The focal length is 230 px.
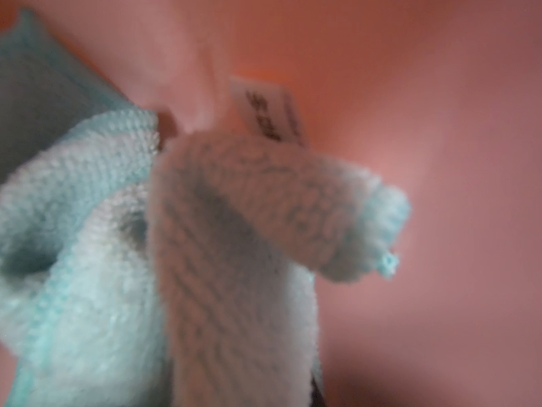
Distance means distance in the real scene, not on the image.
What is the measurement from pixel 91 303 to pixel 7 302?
0.068ft

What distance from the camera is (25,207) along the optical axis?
6.1 cm

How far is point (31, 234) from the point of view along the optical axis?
6.2 centimetres

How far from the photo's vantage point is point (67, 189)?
65 millimetres

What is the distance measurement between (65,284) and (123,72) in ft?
0.203

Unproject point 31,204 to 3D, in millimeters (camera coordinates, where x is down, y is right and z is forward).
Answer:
(0, -66, 61)

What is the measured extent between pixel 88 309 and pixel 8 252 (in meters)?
0.026

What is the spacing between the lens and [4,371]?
0.068 m

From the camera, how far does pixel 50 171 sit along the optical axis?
6.3 cm

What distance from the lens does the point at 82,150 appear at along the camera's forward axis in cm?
6.7

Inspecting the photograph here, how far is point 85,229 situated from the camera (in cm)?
6.3

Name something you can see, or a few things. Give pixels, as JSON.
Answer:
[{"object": "white tag", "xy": [270, 112]}]

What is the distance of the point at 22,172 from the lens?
60 mm

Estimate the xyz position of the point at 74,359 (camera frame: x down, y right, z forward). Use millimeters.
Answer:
(38, -51, 59)
